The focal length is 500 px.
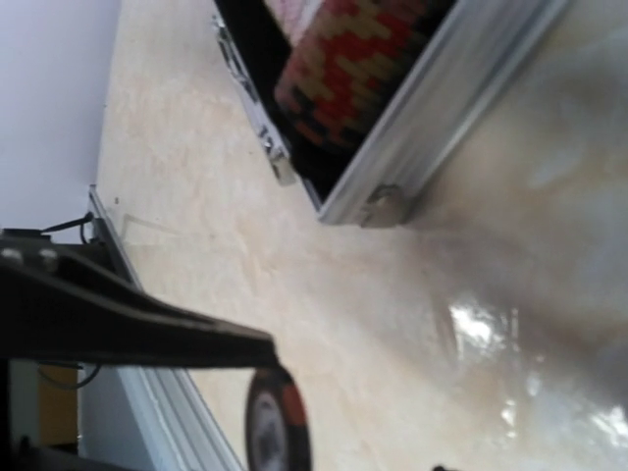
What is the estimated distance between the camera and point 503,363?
0.442 ft

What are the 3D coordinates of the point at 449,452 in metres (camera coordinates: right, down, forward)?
(0.045, 0.069, 0.149)

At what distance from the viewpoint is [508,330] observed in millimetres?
134

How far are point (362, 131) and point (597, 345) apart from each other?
0.286 feet

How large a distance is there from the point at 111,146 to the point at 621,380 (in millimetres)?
626

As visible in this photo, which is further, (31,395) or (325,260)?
(325,260)

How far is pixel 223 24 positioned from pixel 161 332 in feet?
0.54

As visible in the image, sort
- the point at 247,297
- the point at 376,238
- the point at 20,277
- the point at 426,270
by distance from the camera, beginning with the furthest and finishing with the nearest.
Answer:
the point at 247,297 → the point at 376,238 → the point at 426,270 → the point at 20,277

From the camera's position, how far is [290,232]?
0.23 m

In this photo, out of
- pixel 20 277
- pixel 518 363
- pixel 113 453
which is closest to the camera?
pixel 20 277

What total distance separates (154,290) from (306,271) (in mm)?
248

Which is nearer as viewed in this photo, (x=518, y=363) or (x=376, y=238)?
(x=518, y=363)

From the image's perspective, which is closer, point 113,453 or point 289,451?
point 289,451

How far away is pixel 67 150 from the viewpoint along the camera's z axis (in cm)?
68.9

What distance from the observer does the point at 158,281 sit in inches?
16.47

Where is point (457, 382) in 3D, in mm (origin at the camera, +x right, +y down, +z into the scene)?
(46, 45, 149)

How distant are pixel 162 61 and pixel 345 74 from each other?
34.7 centimetres

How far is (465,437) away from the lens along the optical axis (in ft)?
0.47

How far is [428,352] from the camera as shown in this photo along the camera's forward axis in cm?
16.0

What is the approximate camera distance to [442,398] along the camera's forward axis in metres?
0.15

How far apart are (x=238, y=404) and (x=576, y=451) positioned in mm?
202

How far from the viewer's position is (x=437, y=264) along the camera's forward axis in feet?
0.52

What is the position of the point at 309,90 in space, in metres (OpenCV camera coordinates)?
(0.000, -0.042, 0.142)
